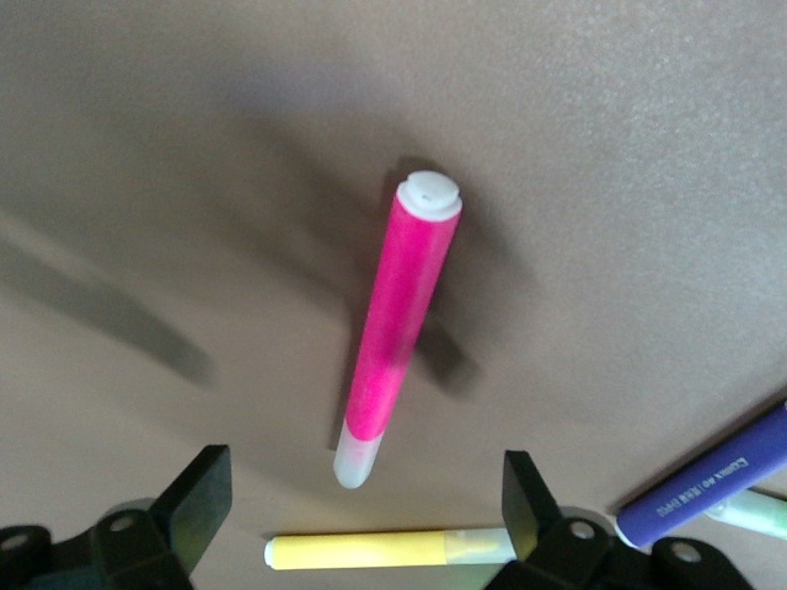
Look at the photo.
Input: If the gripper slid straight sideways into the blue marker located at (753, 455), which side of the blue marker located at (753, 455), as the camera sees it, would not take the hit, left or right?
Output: right
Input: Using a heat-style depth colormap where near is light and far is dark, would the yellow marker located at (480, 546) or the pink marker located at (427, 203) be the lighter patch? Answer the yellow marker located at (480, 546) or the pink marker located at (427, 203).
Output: the pink marker
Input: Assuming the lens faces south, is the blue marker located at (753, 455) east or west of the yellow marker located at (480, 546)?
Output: west
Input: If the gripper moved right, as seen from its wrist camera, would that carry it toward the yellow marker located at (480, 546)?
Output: yes
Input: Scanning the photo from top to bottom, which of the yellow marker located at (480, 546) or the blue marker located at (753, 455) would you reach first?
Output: the blue marker
